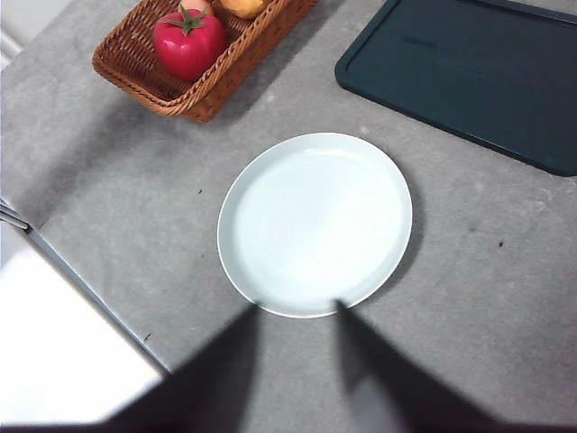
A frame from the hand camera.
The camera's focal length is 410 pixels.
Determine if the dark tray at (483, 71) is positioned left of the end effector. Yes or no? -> No
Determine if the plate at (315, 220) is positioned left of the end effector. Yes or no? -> No
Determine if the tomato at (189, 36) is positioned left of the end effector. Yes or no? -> Yes
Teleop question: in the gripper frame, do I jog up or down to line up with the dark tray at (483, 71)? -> Move the gripper up.
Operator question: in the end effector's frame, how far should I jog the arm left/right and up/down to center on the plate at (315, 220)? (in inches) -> It's 0.8 in right and 2.9 in down in the gripper's frame.
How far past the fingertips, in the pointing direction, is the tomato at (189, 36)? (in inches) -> That'd be 15.5 in.
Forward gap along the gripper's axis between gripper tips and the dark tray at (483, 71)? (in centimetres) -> Approx. 31.8 cm.
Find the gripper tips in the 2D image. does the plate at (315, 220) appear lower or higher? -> In the 2D image, the plate at (315, 220) appears higher than the gripper tips.
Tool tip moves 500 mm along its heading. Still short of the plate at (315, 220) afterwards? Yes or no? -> No
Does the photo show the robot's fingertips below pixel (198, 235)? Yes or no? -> Yes.
